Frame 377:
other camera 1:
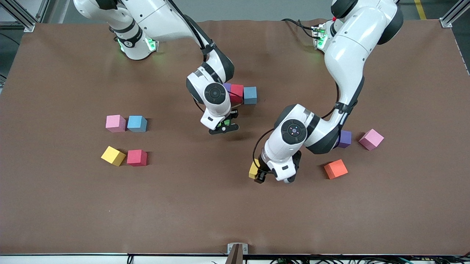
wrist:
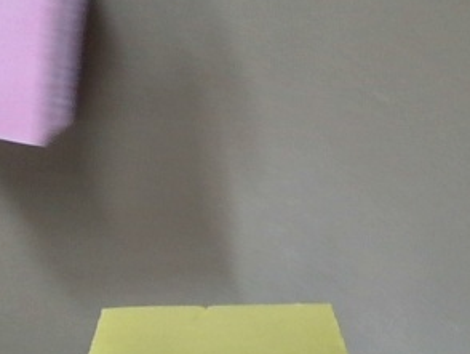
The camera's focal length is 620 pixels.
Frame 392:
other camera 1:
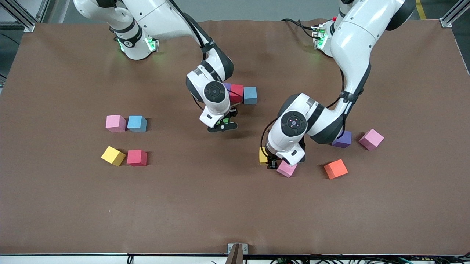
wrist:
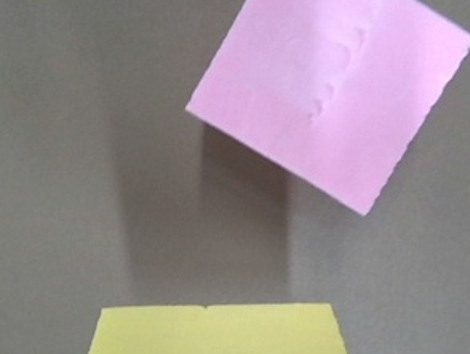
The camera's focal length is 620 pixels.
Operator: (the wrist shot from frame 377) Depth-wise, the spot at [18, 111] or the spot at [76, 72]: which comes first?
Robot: the spot at [18, 111]
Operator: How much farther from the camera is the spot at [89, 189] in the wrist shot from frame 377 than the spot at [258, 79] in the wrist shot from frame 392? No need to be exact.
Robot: 59 millimeters
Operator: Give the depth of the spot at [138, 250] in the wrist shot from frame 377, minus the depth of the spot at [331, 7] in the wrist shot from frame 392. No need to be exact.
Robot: 70 millimeters
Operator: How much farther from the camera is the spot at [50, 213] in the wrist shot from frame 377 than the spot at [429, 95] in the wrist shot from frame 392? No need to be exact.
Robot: 62 millimeters
